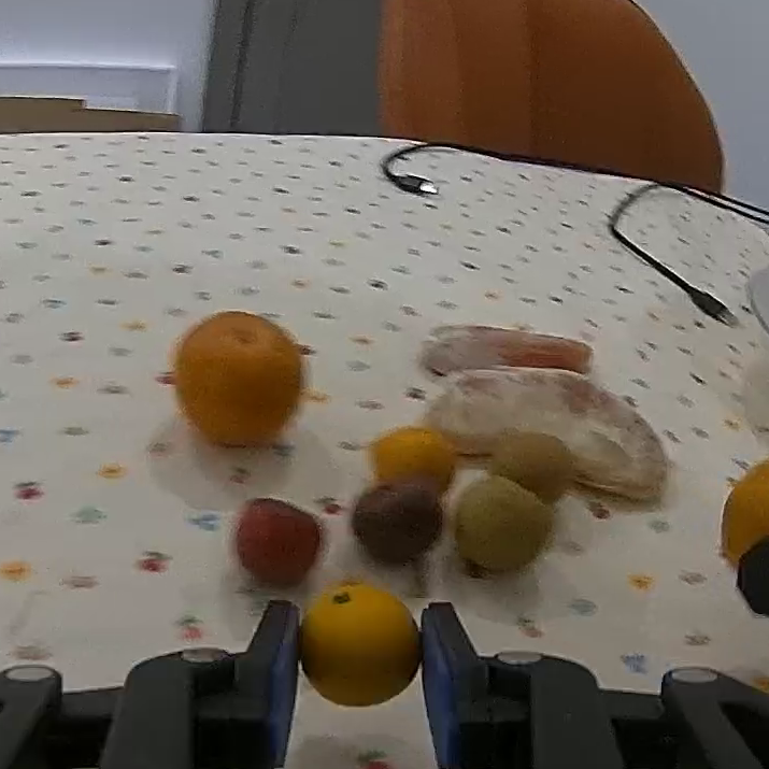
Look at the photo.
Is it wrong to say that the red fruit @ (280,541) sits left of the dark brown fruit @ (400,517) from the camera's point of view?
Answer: no
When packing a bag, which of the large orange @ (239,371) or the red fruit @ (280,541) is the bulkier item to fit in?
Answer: the large orange
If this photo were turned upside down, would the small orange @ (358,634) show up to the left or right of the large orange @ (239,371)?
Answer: left
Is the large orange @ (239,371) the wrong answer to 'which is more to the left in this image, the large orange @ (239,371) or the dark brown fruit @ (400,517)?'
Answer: no
